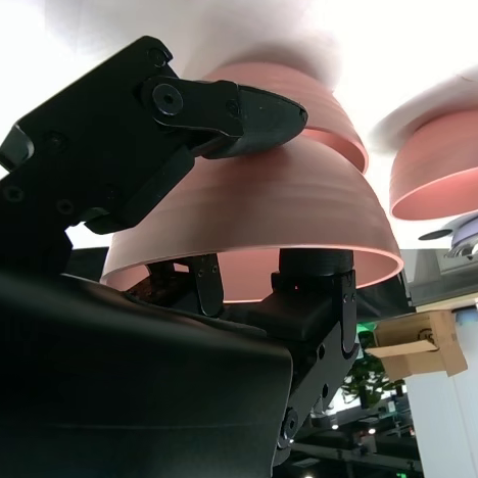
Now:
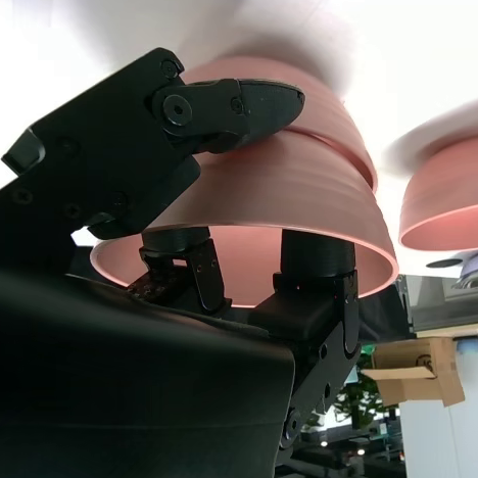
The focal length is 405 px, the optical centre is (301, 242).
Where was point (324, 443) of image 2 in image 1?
[335, 426]
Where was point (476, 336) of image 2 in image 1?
[474, 306]
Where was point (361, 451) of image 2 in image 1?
[371, 431]
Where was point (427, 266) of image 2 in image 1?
[419, 238]
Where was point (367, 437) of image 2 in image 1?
[376, 416]
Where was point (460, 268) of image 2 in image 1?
[450, 237]
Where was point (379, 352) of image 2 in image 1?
[381, 330]
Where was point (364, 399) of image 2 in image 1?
[370, 379]
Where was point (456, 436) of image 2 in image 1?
[462, 404]
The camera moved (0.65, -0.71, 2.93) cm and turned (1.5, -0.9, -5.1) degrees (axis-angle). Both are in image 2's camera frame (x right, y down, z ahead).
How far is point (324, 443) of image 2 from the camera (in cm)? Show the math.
In image 1: (335, 426)
Lens distortion: small
Without the rotation = (335, 426) rotated by (-1.5, 0.9, 5.1) degrees = (325, 442)
Parallax in x = 325 - 324 = 1 px, too small to triangulate
Depth ≈ 434.1 cm
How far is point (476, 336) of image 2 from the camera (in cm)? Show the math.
In image 1: (474, 306)
Lens distortion: small
Without the rotation = (474, 306) rotated by (-1.5, 0.9, 5.1) degrees = (476, 333)
Parallax in y = 333 - 336 = -3 px, too small to triangulate
Depth ≈ 174.6 cm
